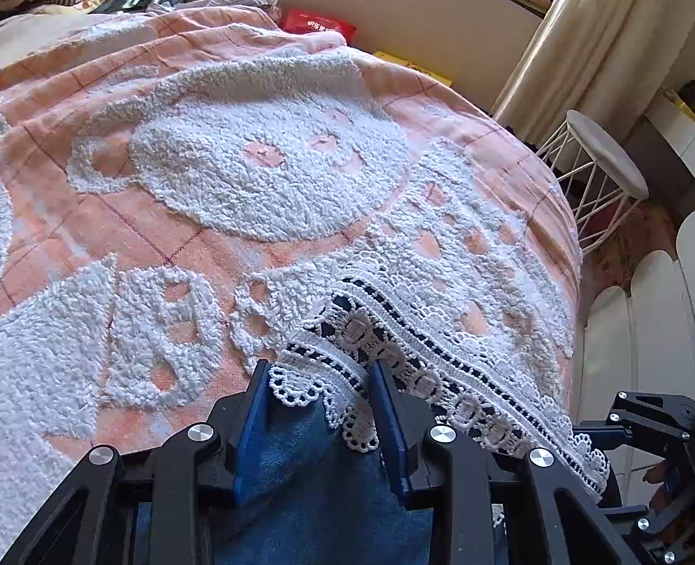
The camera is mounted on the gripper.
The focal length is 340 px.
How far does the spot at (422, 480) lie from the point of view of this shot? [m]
About 0.064 meters
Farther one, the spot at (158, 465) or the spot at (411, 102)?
The spot at (411, 102)
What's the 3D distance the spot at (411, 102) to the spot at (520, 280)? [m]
About 0.202 meters
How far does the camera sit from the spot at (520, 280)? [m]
About 0.190 meters
